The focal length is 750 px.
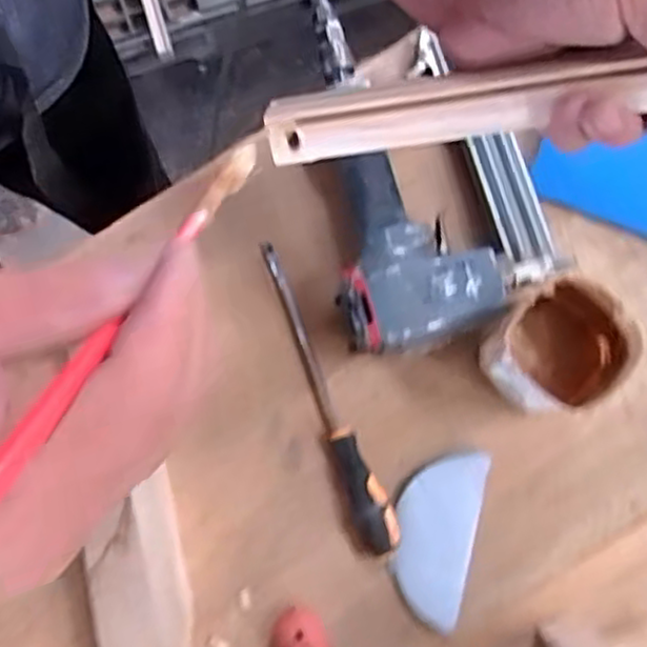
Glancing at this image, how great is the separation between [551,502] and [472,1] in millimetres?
366

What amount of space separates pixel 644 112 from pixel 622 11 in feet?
0.165

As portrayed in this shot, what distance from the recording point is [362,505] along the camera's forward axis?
0.523 meters

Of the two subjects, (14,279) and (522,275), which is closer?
(14,279)

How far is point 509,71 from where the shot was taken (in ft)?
1.037

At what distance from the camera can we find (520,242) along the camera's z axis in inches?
20.99

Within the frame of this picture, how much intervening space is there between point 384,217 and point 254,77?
0.963m

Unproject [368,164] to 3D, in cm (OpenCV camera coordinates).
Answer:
(3.2, -11.3, 52.7)

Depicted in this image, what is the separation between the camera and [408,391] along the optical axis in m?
0.536

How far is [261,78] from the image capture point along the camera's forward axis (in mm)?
1388

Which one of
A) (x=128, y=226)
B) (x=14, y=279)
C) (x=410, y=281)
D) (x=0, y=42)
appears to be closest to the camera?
(x=14, y=279)

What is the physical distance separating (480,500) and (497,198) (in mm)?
213

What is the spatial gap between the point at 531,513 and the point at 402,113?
1.082 feet

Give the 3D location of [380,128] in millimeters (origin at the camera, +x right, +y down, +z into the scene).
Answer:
(26, -89, 337)

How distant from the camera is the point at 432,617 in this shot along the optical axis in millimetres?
514

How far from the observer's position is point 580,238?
56.3cm

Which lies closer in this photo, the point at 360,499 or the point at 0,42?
the point at 0,42

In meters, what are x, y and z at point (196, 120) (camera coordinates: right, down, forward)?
(-0.234, -0.375, 1.367)

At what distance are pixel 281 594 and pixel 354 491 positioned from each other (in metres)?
0.085

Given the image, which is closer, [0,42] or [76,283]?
[76,283]

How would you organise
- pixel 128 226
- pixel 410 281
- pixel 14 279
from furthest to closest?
1. pixel 128 226
2. pixel 410 281
3. pixel 14 279

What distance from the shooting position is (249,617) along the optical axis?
0.524 meters

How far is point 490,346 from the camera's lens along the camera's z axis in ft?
1.601
